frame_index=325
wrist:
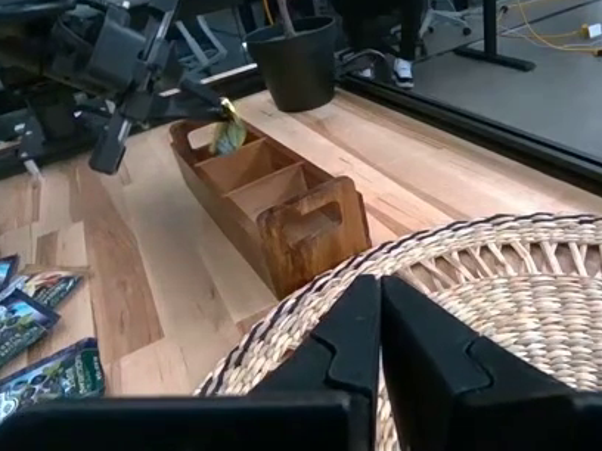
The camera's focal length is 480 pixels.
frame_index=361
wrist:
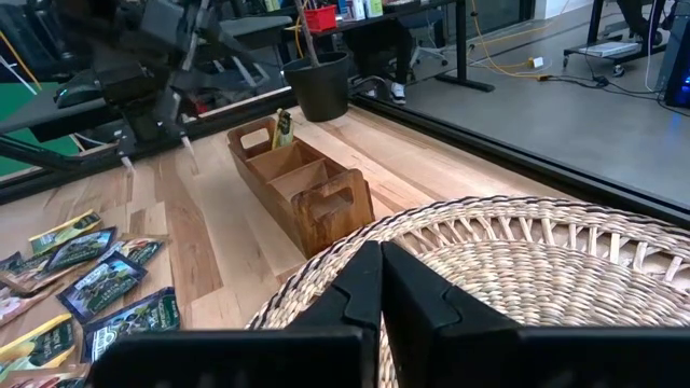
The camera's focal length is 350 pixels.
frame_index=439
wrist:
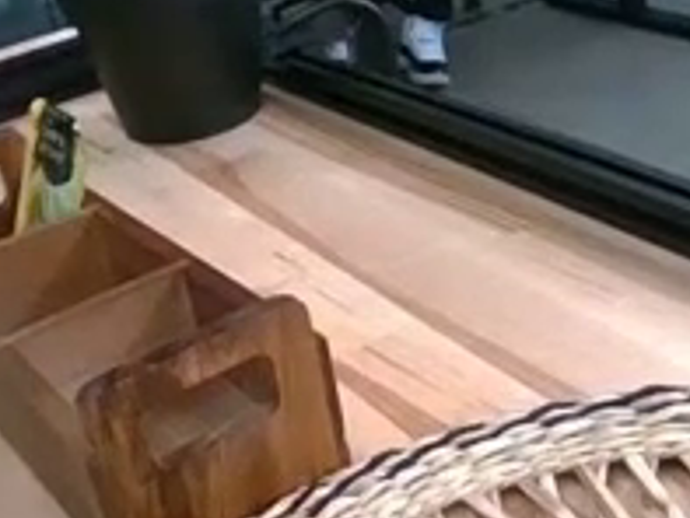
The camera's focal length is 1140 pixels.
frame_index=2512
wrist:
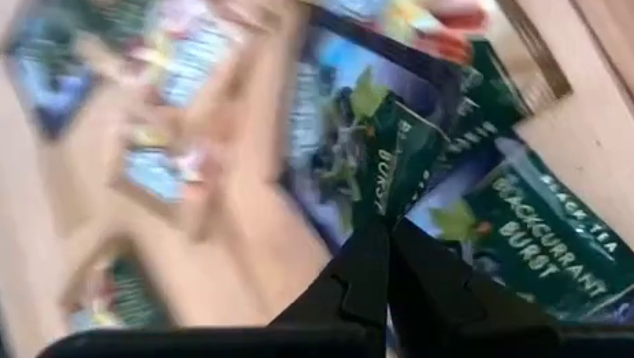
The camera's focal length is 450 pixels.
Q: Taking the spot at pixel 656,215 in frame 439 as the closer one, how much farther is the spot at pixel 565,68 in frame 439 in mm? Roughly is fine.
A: 2664
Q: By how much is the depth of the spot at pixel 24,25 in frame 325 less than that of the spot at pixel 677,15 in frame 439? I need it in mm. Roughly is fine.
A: 2880
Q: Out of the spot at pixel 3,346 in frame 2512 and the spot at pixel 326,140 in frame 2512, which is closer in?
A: spot at pixel 326,140 in frame 2512
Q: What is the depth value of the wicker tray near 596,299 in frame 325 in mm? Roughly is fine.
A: 256
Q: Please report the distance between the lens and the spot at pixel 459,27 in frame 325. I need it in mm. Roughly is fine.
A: 3522
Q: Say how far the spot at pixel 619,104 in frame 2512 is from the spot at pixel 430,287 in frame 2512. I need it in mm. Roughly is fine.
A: 71
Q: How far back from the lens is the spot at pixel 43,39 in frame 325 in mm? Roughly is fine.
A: 380
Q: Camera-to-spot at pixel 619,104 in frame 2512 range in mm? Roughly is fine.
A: 99
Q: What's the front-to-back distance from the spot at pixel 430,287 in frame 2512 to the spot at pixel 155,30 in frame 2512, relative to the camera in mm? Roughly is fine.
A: 109
